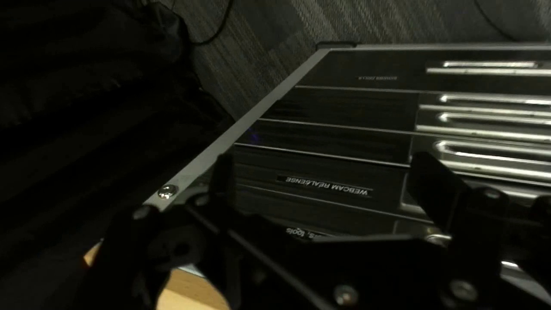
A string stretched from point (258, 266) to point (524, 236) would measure 86 millimeters.
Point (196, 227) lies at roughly 104 millimeters from the camera.
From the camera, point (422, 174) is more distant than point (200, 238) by 40 millimeters.
